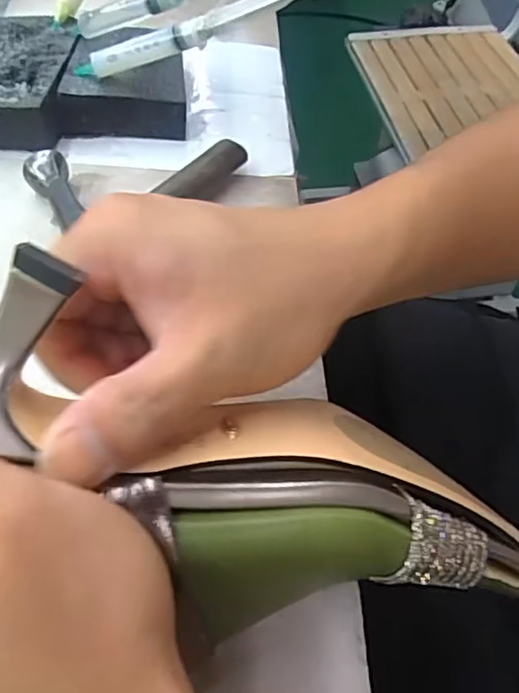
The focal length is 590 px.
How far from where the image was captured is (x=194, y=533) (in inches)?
7.10

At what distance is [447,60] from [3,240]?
3.051 feet

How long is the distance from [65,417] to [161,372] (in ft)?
0.099

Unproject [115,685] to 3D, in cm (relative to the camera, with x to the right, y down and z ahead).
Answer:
(-3.2, 7.6, 13.6)

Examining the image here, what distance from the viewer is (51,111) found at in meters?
0.380

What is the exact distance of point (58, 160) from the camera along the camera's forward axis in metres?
0.354

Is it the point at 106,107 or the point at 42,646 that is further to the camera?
the point at 106,107

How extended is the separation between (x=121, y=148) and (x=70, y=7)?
135mm

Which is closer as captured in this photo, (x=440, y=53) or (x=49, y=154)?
(x=49, y=154)

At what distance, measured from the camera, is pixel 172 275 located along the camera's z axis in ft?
0.614

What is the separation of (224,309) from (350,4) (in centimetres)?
229.2

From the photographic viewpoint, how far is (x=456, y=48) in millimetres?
1031

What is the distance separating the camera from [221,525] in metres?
0.182

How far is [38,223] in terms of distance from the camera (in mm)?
359

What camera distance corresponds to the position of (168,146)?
0.409 meters

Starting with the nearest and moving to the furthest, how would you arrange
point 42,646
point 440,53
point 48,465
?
1. point 42,646
2. point 48,465
3. point 440,53

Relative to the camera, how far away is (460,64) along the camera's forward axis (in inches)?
39.53

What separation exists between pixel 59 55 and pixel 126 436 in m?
0.352

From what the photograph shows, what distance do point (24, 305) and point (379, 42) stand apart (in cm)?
104.9

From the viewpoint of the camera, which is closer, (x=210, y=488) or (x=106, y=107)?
(x=210, y=488)

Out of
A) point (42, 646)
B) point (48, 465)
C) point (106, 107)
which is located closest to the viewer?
point (42, 646)

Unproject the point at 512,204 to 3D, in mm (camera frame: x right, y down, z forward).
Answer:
(114, -64, 270)

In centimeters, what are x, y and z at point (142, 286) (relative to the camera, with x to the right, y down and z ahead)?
(-3.8, -2.0, 18.9)
